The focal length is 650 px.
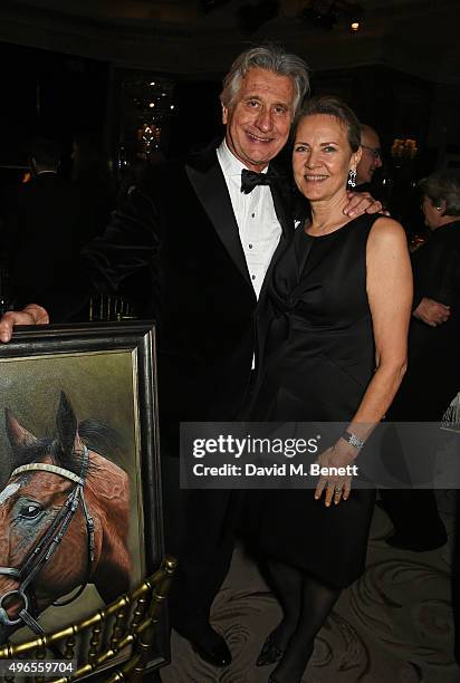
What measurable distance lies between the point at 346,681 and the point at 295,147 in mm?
1644

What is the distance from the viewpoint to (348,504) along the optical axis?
1885 millimetres

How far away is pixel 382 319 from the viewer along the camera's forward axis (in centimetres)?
172

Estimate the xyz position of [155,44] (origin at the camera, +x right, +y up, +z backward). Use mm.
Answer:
(-1133, 4540, -9875)

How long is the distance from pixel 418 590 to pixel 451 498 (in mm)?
1212

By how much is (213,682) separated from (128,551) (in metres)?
1.03

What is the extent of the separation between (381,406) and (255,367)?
0.39 metres

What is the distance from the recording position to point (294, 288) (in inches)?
71.9

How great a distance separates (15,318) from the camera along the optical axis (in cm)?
123

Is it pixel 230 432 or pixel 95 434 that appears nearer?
pixel 95 434

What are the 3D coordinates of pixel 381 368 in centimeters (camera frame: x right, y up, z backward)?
(41, -7, -175)

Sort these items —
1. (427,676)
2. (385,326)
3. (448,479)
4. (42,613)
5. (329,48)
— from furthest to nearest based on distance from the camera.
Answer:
(329,48)
(448,479)
(427,676)
(385,326)
(42,613)

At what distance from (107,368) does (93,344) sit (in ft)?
0.19

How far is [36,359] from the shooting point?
1117 mm

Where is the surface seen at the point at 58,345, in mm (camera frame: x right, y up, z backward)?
(-300, -7, -1133)

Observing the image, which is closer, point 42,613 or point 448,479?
point 42,613

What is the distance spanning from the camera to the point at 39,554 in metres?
1.10

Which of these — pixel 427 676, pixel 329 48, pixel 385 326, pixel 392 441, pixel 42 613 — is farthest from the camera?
pixel 329 48

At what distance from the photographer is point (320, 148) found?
69.3 inches

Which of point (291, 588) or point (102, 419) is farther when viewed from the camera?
point (291, 588)

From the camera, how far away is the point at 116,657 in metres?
1.19

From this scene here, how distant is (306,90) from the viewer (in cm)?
196

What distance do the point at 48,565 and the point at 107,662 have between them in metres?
0.22
